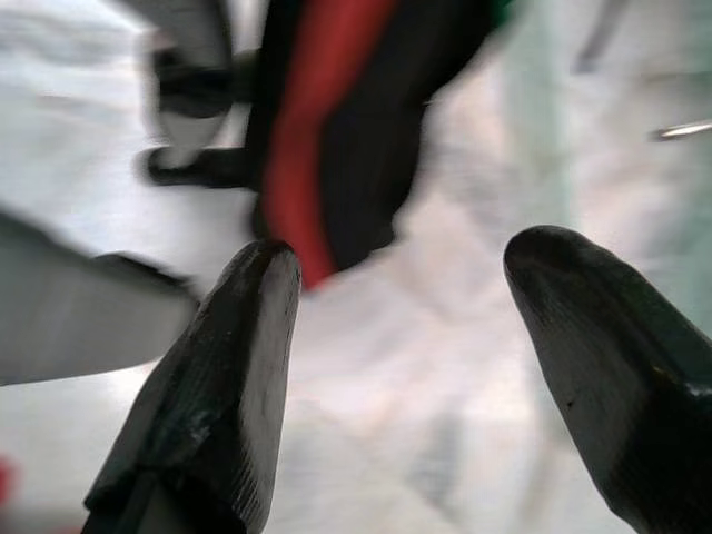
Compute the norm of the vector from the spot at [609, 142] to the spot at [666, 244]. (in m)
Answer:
0.250
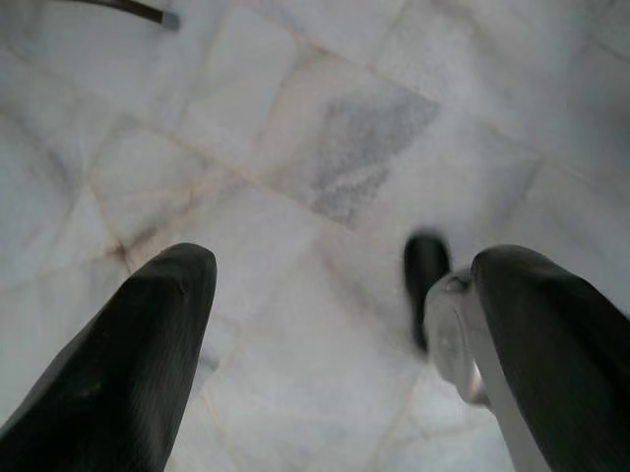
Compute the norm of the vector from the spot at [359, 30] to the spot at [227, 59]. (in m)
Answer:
0.224
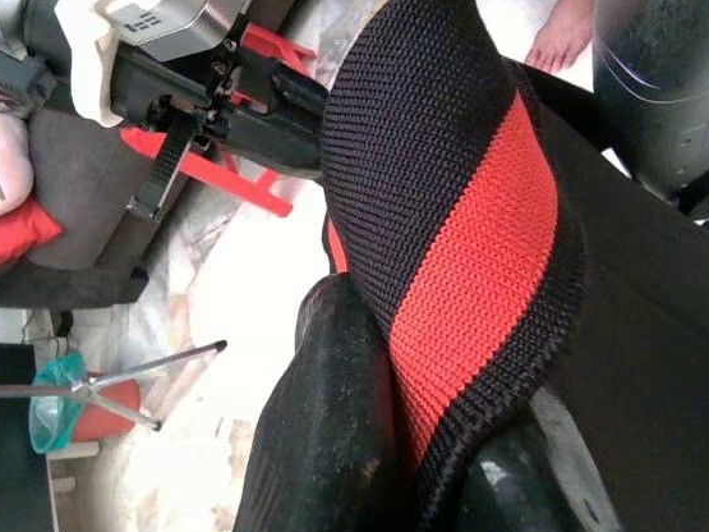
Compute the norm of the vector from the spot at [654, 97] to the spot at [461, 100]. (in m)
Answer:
0.297
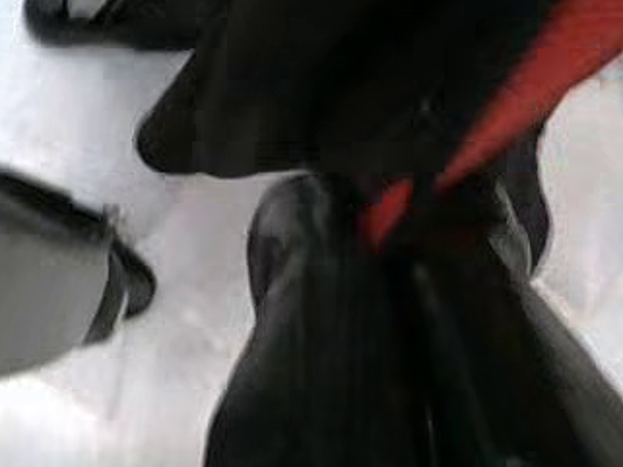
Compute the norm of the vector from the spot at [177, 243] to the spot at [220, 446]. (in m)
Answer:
0.674
